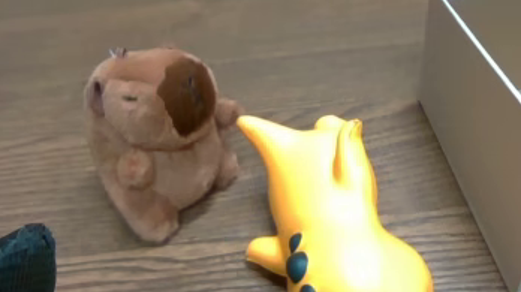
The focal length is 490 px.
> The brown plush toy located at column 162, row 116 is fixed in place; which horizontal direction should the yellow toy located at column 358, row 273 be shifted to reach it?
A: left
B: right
A
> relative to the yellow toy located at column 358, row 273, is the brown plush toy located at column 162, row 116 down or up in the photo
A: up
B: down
A
